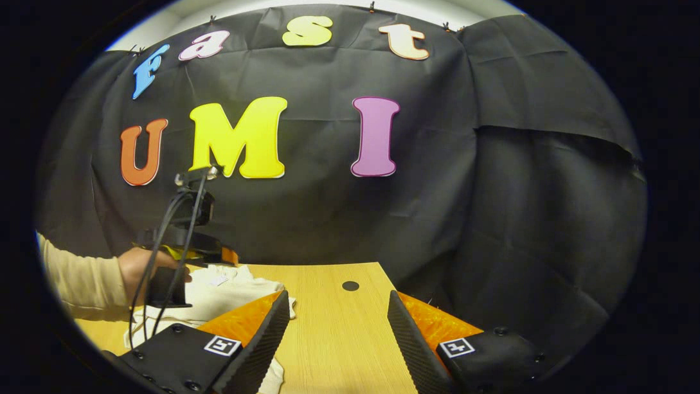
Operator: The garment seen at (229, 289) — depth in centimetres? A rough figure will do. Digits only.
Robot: 55
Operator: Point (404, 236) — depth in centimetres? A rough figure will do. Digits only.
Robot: 95
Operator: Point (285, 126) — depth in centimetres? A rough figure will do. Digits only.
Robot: 79
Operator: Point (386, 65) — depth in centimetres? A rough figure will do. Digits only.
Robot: 82
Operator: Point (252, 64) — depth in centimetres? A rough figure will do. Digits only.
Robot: 71
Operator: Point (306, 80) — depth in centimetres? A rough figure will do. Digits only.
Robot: 78
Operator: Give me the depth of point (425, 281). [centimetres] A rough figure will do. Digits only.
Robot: 102
